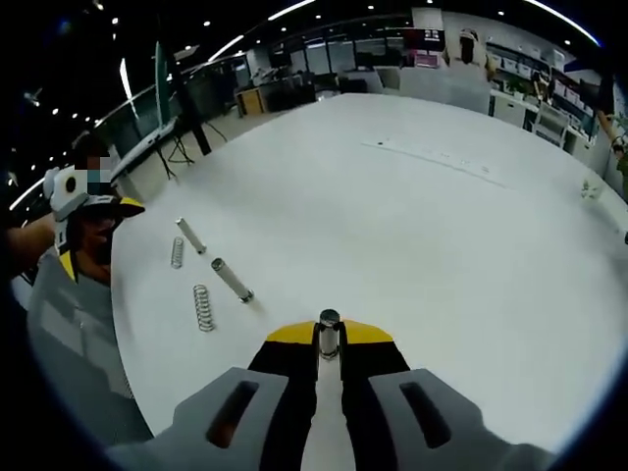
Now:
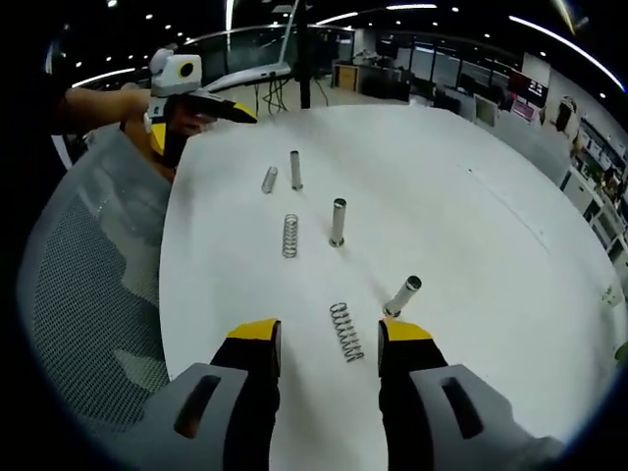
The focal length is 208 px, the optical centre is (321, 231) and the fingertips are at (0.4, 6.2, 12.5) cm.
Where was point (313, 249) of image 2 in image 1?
[228, 313]
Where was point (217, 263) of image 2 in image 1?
[156, 355]
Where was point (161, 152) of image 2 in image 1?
[73, 281]
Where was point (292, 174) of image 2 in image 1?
[190, 240]
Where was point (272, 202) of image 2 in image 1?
[183, 276]
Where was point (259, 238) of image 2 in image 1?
[180, 320]
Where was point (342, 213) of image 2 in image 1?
[229, 271]
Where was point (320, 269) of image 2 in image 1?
[237, 332]
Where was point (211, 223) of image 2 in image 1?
[144, 318]
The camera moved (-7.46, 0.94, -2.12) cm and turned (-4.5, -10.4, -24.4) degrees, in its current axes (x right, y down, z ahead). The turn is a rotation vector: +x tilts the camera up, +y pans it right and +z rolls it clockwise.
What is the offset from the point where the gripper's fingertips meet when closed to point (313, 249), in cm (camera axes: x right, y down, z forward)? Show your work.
Same point in image 1: (228, 313)
Lens distortion: too large to triangulate
Estimated depth ≈ 22.4 cm
Right of the camera = (x − centre x) × depth ÷ focal length = (313 − 321) × 22.4 ÷ 208 = -0.9 cm
Down from the camera = (y − centre y) × depth ÷ focal length = (249 − 231) × 22.4 ÷ 208 = 1.9 cm
From the fingertips = (right, down, depth) − fingertips = (-0.9, 1.9, 22.4) − (0.4, 6.2, 12.5) = (-1.3, -4.3, 9.9) cm
Between the fingers? no
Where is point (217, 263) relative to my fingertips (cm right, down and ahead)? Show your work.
Same point in image 1: (156, 355)
Lens distortion: too large to triangulate
Estimated depth ≈ 20.8 cm
Right of the camera ≈ -11.6 cm
Down from the camera ≈ 3.6 cm
From the fingertips = (right, down, depth) − fingertips = (-11.6, 3.6, 20.8) − (0.4, 6.2, 12.5) = (-12.0, -2.6, 8.3) cm
Between the fingers? no
